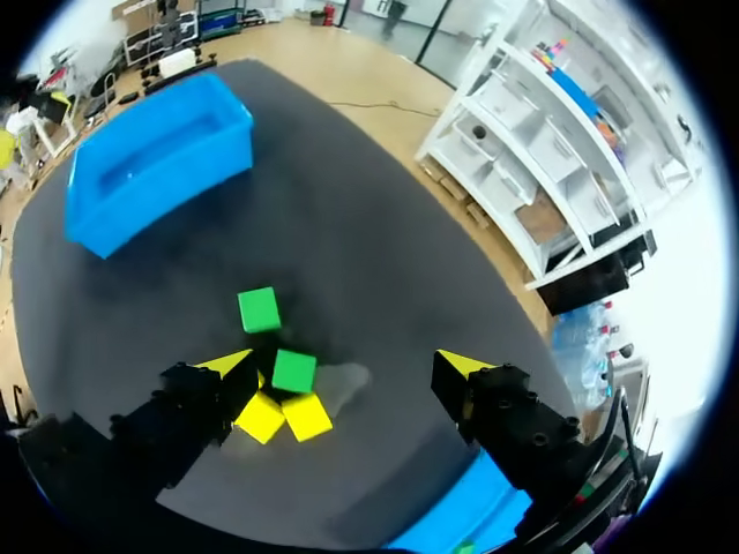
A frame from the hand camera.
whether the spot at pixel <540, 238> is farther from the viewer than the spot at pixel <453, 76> no
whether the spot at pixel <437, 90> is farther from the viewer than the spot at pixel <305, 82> yes
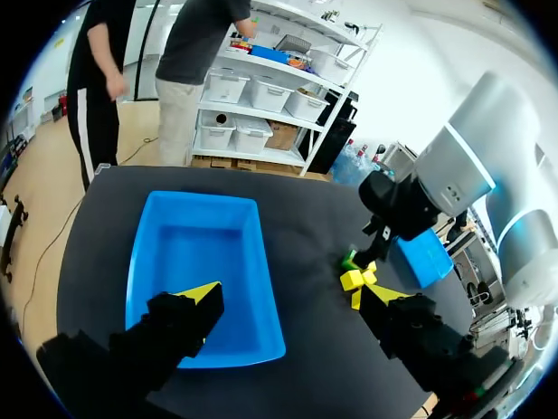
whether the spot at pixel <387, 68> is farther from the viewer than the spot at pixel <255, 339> yes
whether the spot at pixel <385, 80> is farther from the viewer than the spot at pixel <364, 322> yes
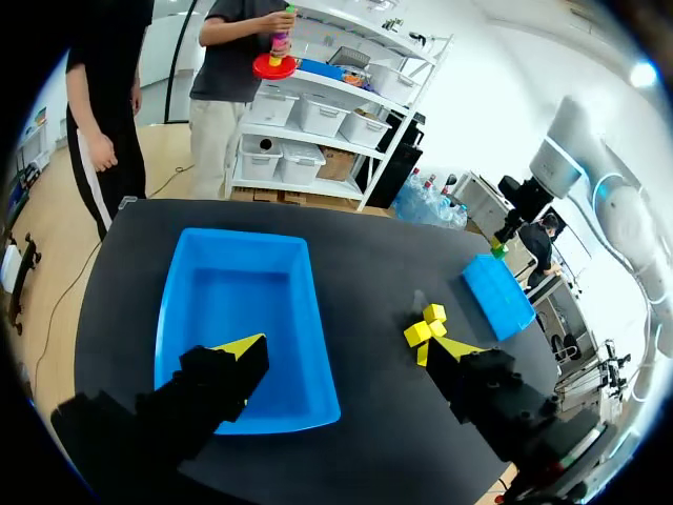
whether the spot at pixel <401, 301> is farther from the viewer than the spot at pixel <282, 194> no
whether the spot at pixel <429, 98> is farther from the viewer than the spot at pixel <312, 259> yes
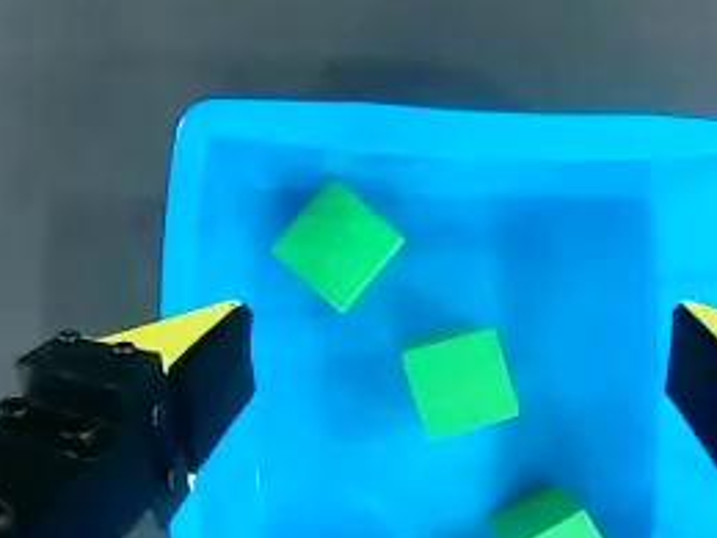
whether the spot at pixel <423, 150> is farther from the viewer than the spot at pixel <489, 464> no
